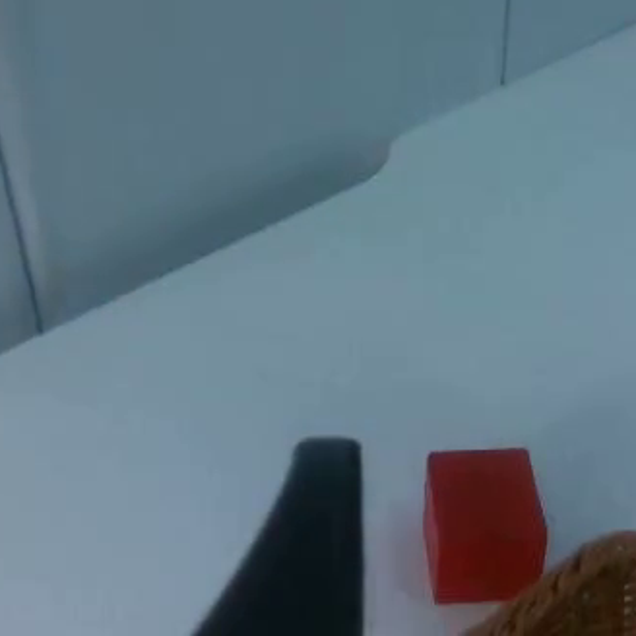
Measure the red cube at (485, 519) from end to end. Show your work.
Actual size ≈ 6.5 cm
Endpoints: (485, 450), (485, 600)
Size in pixels = 600 − 450 = 150 px
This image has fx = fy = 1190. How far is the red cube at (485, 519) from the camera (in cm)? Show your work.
Distance = focal length × actual size / size in pixels = 1190 × 6.5 / 150 = 51.6 cm
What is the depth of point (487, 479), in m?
0.547
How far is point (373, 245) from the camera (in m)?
0.770
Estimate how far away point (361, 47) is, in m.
0.803
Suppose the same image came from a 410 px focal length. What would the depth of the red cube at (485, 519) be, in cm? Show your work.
Distance = focal length × actual size / size in pixels = 410 × 6.5 / 150 = 17.8 cm
